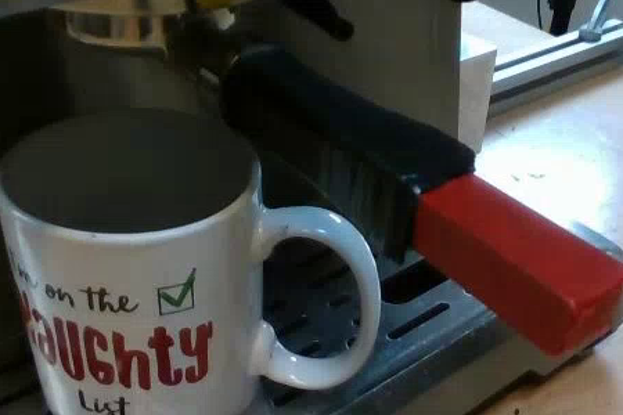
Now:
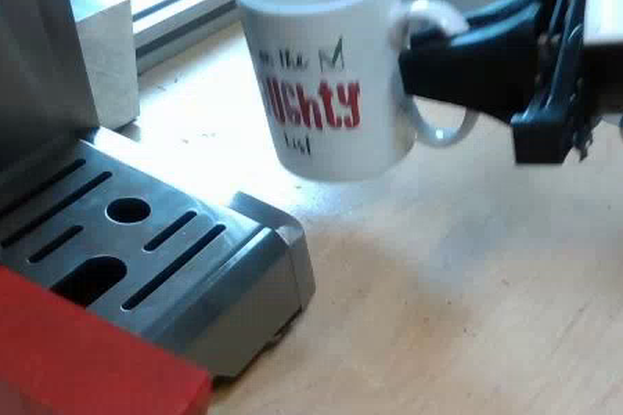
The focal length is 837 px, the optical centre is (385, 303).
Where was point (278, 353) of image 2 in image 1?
[580, 370]
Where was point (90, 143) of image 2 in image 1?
hidden
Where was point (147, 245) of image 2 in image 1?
hidden
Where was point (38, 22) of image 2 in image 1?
[434, 54]
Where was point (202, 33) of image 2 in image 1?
[542, 92]
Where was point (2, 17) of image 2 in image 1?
[411, 45]
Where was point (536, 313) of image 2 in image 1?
out of view
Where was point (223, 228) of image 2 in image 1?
hidden
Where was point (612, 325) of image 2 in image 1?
out of view
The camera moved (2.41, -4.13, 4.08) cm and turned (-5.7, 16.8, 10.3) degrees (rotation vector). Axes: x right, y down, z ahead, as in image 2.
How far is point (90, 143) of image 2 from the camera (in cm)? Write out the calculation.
Match in image 1: hidden, so can't triangulate
Depth by eye ≈ 41.5 cm
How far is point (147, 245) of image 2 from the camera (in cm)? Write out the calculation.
Match in image 1: hidden, so can't triangulate
Depth by eye ≈ 36.4 cm
